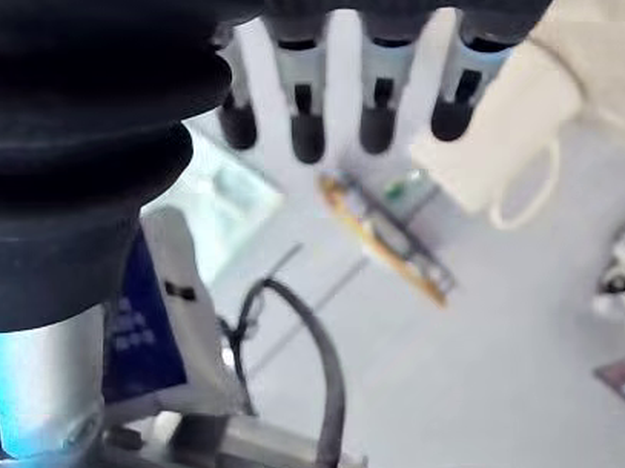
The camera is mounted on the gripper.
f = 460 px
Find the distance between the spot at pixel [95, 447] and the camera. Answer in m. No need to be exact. That's 0.11 m.
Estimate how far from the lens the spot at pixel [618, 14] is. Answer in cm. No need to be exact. 20 cm, roughly.
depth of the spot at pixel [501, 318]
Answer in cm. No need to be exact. Maybe 102 cm.
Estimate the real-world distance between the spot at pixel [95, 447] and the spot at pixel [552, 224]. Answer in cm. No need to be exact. Approximately 99 cm.
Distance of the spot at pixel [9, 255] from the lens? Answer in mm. Looks like 53 mm.
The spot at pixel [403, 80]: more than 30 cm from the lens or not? no
